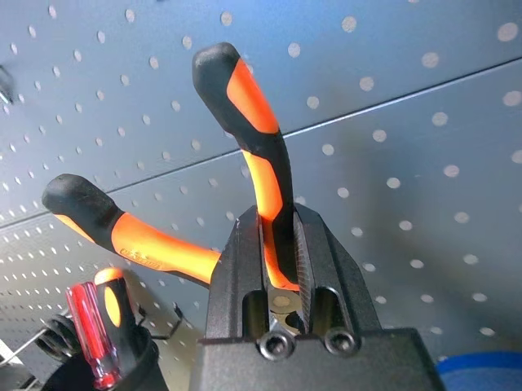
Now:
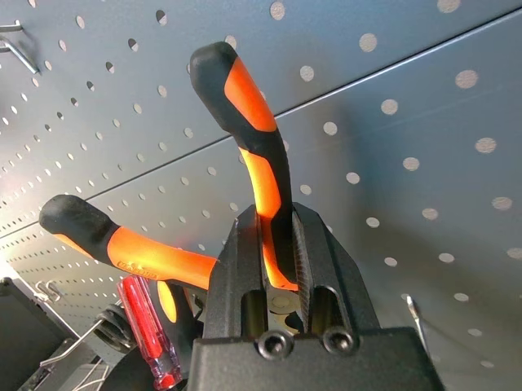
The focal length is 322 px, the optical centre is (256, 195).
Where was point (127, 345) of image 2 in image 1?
[68, 354]
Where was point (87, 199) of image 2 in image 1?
hidden
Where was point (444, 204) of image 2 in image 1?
hidden
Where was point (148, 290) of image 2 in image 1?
[96, 298]
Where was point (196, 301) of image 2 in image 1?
[140, 310]
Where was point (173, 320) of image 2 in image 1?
[117, 325]
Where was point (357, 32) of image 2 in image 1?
hidden
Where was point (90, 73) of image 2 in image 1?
[59, 109]
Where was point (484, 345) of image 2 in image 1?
hidden
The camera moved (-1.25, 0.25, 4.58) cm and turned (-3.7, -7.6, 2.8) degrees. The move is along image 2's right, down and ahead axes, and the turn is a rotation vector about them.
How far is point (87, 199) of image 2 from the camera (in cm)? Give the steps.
Same point in image 1: hidden, so can't triangulate
Depth: about 25.9 cm
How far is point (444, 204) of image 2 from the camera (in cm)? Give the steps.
Same point in image 1: hidden, so can't triangulate
Depth: about 12.6 cm
